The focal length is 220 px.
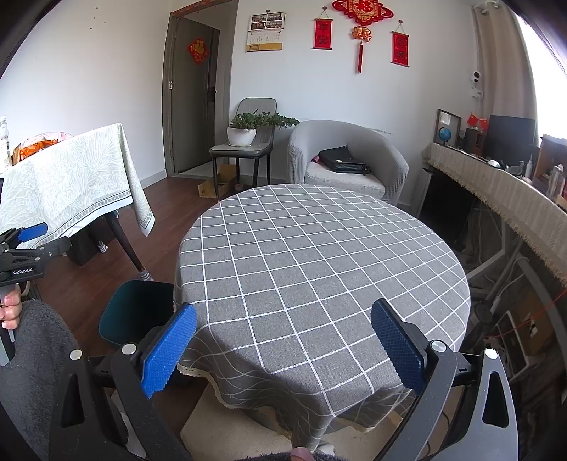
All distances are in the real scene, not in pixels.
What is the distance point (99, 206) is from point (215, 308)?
63.2 centimetres

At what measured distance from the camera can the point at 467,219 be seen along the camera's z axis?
4.142 feet

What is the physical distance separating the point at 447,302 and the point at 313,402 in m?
0.219

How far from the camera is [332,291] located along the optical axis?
0.249 meters

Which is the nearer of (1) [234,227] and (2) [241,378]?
(2) [241,378]

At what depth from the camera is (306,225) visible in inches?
14.82

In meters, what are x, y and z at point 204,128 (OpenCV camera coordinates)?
(-1.052, -1.474, 2.516)

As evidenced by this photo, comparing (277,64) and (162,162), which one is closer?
(277,64)

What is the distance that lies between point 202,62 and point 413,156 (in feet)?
8.685

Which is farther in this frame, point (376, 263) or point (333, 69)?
point (333, 69)

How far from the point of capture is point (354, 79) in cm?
128.6

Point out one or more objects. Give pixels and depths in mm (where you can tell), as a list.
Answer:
- grey checked cloth (319,255): 308 mm
- long covered sideboard (503,191)

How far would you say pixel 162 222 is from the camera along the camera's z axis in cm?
136.9

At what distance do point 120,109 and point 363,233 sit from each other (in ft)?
7.391

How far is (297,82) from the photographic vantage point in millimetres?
1422

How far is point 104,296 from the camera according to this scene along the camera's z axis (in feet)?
2.531

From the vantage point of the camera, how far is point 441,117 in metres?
1.186

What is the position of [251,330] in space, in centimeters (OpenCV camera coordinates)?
(-3.0, 8.9, 19.8)
